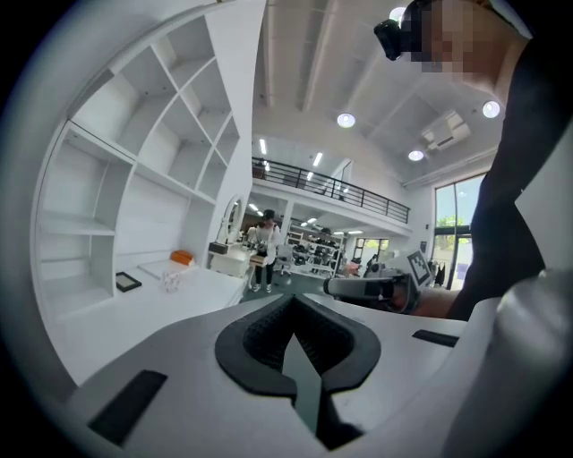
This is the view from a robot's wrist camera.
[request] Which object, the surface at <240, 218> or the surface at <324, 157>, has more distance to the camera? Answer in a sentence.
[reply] Between the surface at <240, 218> and the surface at <324, 157>, the more distant from the lens is the surface at <324, 157>.
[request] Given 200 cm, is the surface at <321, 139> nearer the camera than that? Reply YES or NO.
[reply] NO.
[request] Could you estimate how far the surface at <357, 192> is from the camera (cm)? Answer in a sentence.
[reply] In this image, the depth of the surface at <357, 192> is roughly 481 cm.
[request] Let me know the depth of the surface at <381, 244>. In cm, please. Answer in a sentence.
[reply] In camera coordinates, the surface at <381, 244> has a depth of 587 cm.
